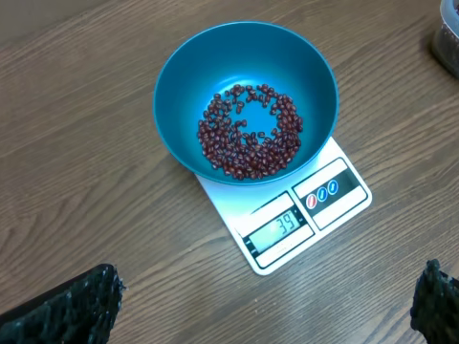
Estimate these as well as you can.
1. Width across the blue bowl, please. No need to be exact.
Roughly 165 mm.
